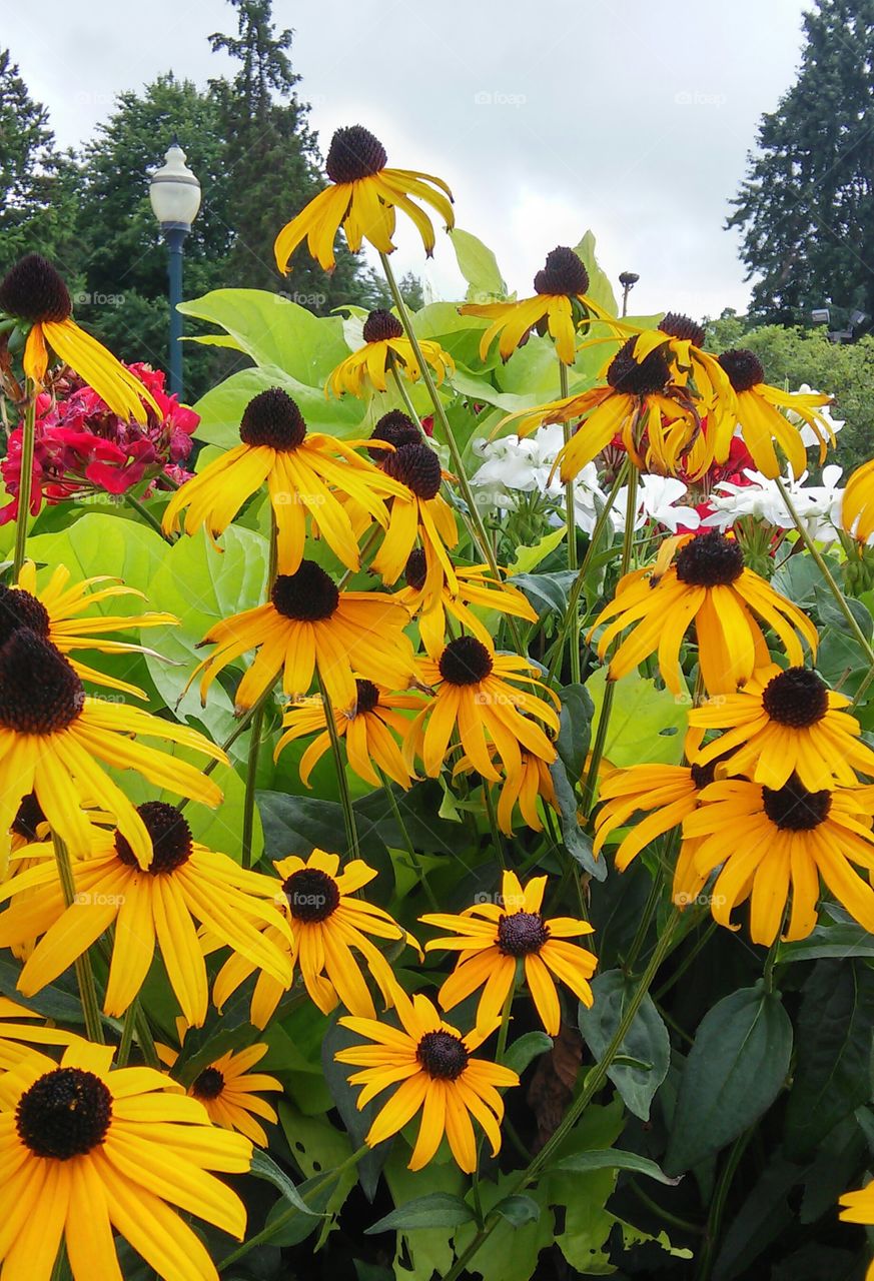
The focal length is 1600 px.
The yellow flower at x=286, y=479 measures 8 cm across.
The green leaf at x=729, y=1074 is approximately 4 cm in width.
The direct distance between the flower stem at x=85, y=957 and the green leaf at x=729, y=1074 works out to 26 cm.
